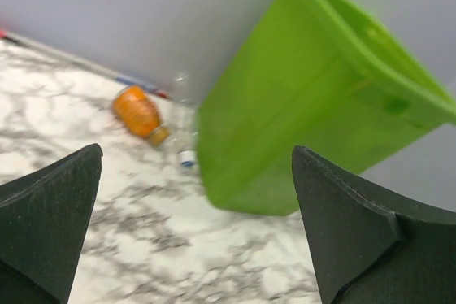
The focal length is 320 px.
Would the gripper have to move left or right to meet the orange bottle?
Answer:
left
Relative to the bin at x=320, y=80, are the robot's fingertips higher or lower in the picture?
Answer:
lower
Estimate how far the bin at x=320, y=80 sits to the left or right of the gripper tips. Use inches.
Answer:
6.0in to the right
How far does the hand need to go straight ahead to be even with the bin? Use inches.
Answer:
8.7in
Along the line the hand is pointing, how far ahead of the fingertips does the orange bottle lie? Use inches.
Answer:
11.6in
